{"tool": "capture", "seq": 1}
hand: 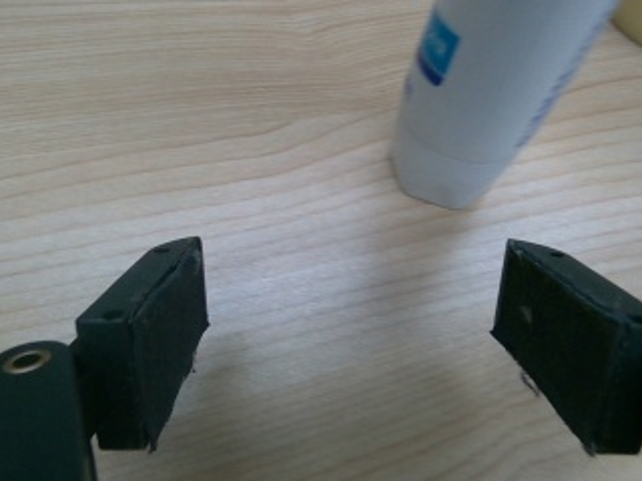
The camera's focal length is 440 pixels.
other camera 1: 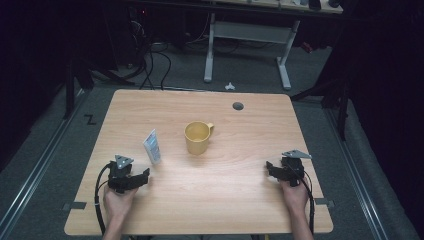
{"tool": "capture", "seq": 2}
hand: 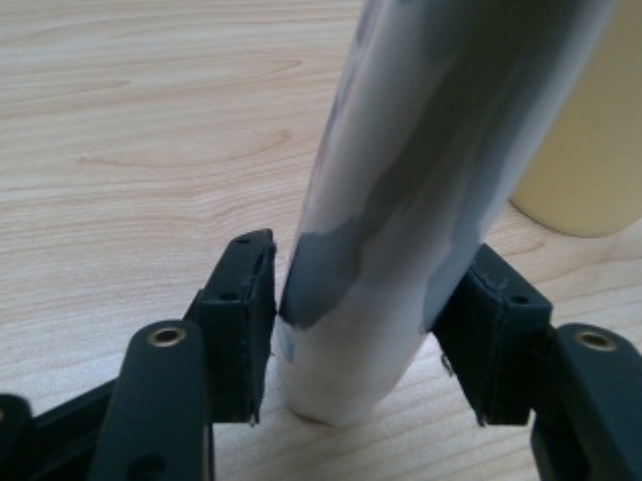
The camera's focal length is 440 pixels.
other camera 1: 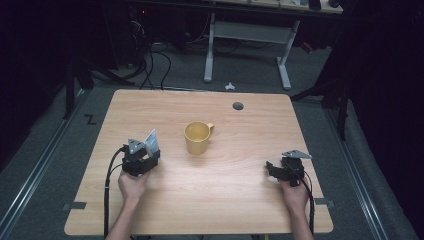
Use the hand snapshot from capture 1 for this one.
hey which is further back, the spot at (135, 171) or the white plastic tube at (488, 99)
The spot at (135, 171)

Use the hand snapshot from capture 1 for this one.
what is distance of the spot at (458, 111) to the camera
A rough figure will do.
About 106 mm

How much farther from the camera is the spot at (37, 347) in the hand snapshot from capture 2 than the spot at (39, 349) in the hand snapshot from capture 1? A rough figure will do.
81 mm

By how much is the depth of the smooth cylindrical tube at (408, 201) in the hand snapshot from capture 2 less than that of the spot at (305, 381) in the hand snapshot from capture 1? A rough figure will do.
48 mm

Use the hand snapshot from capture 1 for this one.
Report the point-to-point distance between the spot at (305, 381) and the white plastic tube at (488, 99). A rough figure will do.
About 81 mm

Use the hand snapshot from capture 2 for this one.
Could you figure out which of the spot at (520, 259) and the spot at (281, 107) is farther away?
The spot at (281, 107)

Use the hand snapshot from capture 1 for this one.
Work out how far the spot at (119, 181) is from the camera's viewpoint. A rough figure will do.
About 138 mm

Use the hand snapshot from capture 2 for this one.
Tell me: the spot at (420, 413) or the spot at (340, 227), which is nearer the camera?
The spot at (340, 227)

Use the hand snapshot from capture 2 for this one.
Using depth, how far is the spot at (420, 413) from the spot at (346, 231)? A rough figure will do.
About 99 mm

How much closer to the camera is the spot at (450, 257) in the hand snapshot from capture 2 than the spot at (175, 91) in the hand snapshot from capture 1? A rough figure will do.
87 mm

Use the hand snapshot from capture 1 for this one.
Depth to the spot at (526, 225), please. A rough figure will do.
About 140 mm

